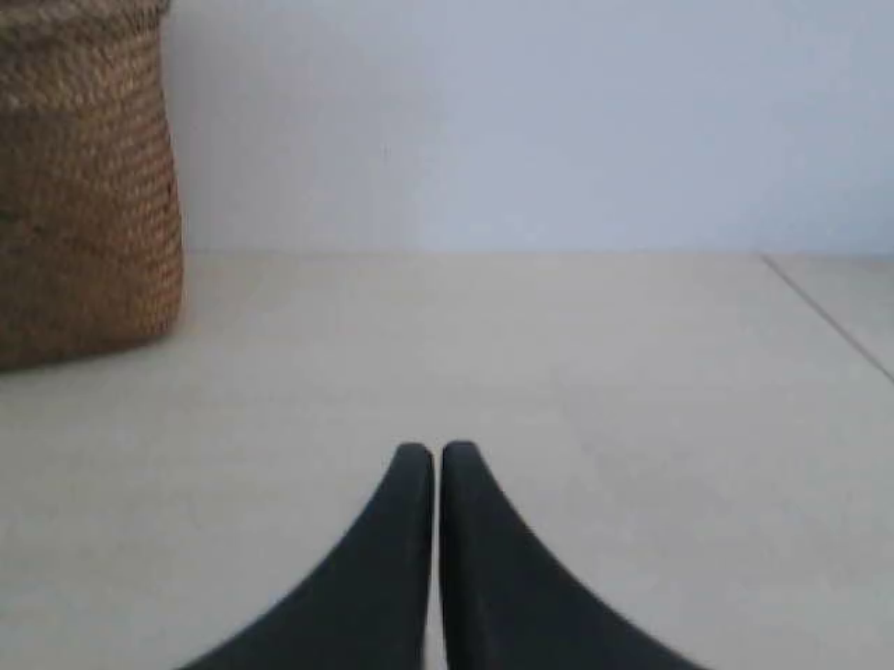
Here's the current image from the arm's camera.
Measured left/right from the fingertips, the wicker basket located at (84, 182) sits 9.0 inches to the left.
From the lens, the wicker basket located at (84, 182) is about 17.7 inches away.
